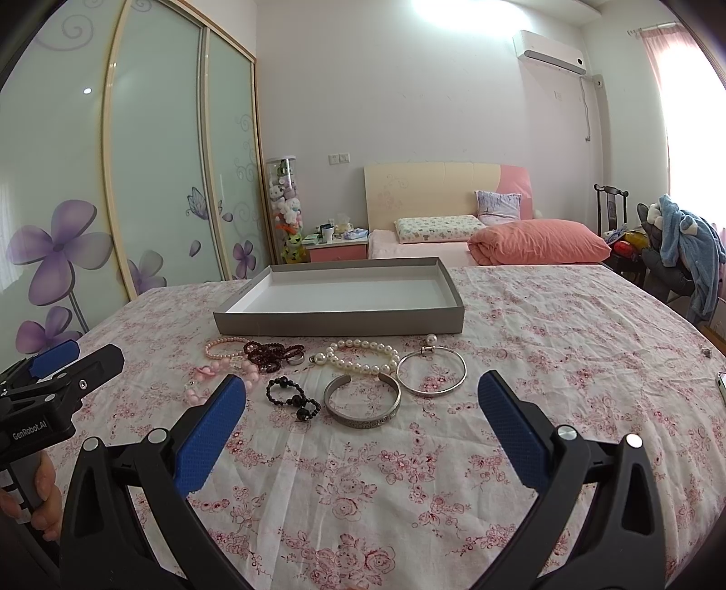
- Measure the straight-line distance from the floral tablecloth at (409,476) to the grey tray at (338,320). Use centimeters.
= 20.0
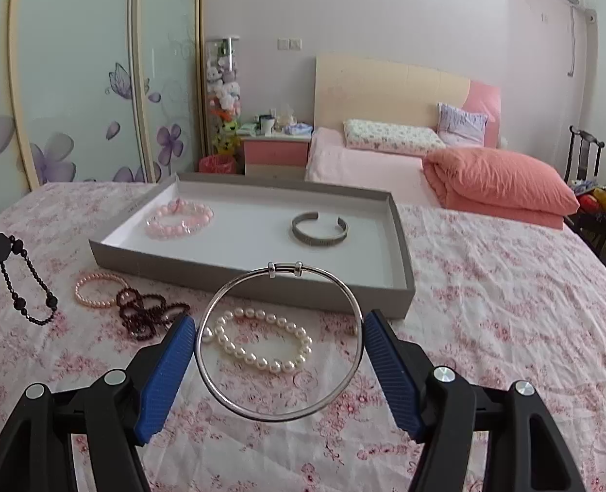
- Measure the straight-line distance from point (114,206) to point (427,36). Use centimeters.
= 235.4
